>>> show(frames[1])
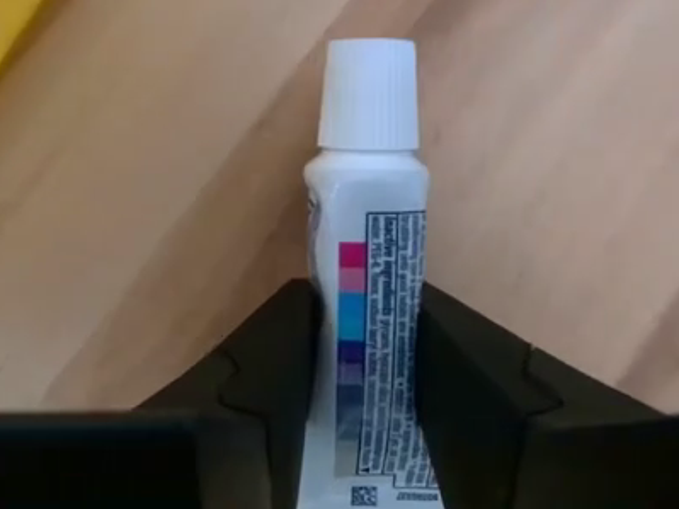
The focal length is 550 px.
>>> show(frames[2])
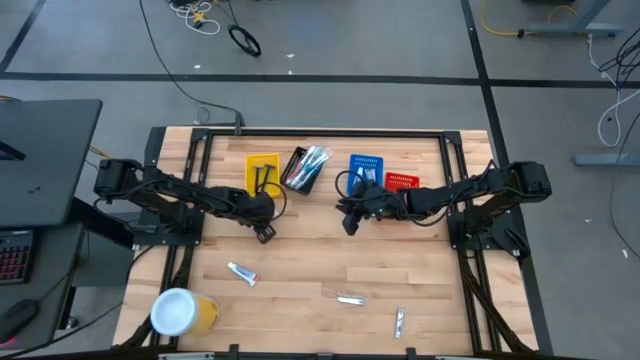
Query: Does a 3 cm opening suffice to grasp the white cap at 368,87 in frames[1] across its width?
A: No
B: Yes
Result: B
